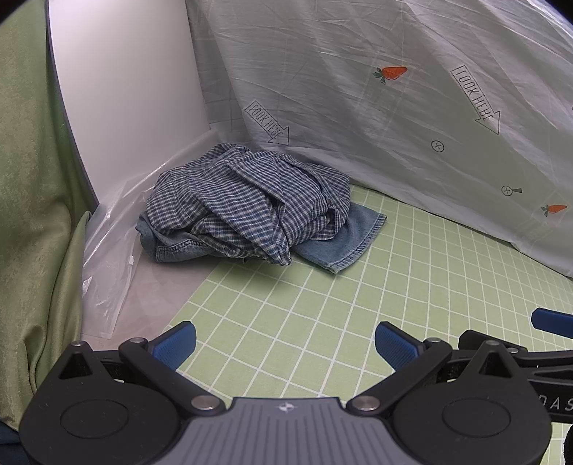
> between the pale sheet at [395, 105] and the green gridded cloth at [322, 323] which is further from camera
pale sheet
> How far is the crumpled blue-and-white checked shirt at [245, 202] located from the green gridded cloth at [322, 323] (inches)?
8
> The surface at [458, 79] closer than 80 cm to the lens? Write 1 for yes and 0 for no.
1
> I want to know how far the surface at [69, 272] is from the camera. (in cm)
31
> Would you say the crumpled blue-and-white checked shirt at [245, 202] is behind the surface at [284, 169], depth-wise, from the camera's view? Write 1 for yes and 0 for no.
0
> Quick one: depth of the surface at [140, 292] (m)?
0.37
